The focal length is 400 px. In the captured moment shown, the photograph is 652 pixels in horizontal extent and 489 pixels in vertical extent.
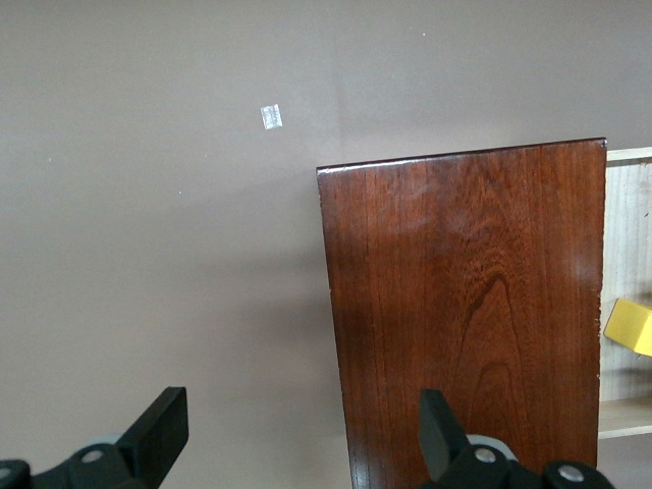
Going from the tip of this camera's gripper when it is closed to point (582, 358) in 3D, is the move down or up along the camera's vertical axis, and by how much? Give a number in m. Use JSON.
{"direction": "down", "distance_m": 0.045}

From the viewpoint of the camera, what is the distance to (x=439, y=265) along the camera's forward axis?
1.188 feet

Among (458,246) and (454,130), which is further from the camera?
(454,130)

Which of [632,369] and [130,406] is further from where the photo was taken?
[130,406]

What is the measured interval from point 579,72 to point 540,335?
0.38 m

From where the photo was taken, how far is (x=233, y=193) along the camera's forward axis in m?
0.56

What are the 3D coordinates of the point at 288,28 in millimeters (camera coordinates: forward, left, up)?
(514, 53, 290)

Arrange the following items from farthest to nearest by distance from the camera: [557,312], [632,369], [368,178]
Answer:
[632,369]
[557,312]
[368,178]

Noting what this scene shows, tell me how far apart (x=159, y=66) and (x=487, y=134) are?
0.45 metres

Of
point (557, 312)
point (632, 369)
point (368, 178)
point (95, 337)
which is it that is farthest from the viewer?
point (95, 337)

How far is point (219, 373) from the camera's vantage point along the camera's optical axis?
0.61m

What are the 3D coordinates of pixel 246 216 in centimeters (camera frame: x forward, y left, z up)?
(56.2, 11.8, 4.6)

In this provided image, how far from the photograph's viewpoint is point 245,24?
513mm

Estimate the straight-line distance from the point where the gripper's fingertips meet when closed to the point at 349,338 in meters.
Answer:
0.21

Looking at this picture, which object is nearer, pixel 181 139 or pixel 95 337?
pixel 181 139

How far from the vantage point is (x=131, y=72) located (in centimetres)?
52.3

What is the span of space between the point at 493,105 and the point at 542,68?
0.258 ft

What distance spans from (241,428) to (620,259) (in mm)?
581

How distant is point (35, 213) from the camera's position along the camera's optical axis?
55.9 cm

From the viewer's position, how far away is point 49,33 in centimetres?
51.3

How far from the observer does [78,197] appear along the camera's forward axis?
0.56 meters

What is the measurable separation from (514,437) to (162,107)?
582 millimetres

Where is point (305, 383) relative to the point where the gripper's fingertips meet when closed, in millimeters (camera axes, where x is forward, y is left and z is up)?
(450, 27, -147)

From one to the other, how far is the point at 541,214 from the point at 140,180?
0.50 m

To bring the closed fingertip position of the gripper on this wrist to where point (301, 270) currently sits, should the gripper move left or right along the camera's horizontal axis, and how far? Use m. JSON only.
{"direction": "left", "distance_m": 0.031}

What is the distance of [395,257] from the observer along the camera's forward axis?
360 mm

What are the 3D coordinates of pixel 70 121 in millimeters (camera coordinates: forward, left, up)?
(535, 353, 174)
